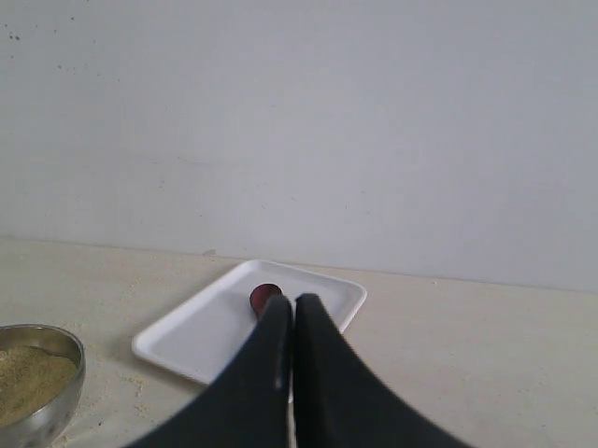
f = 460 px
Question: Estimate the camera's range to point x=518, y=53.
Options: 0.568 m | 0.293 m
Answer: 0.568 m

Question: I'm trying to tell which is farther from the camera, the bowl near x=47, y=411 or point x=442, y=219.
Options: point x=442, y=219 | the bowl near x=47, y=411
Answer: point x=442, y=219

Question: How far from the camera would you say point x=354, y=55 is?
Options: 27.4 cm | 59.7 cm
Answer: 59.7 cm

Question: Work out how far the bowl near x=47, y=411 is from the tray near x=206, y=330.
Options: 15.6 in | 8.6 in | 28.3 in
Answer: 8.6 in

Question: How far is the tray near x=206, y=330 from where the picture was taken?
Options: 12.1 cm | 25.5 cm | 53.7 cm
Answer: 53.7 cm

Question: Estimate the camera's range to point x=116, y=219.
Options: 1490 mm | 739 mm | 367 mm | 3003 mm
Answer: 739 mm

